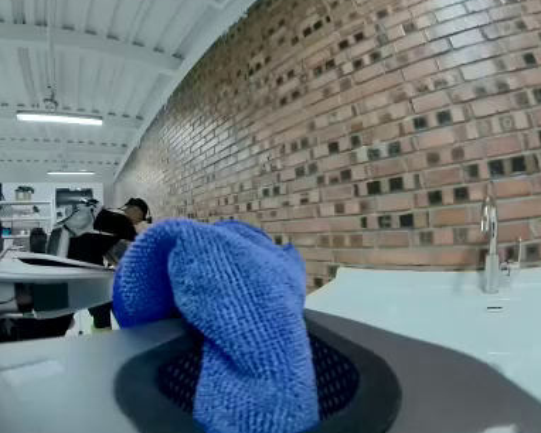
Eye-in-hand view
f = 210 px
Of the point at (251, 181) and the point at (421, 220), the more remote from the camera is the point at (251, 181).
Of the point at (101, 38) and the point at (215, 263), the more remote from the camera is the point at (101, 38).
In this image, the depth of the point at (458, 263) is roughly 521 mm.
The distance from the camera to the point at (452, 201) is 524 mm.
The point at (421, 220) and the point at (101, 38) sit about 2786 mm from each other.
